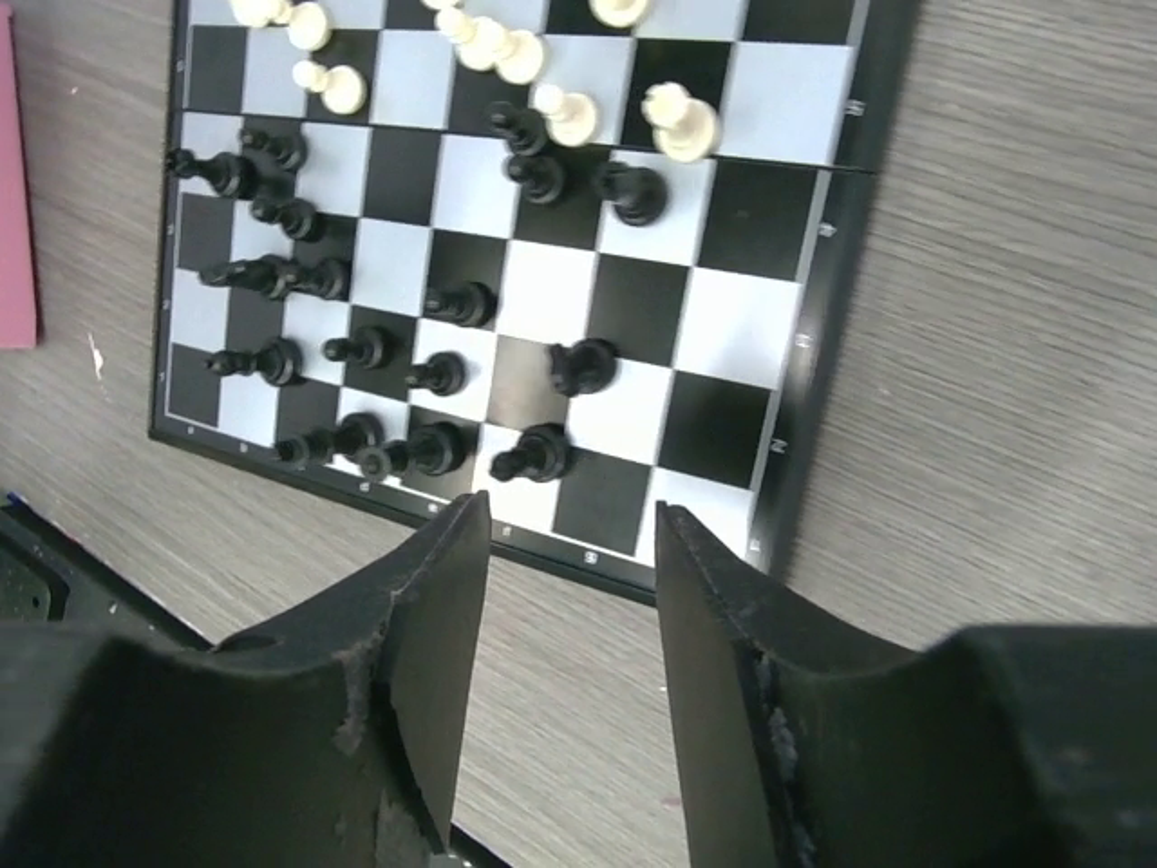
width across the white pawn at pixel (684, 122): 2 centimetres
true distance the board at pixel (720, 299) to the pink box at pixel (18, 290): 35 centimetres
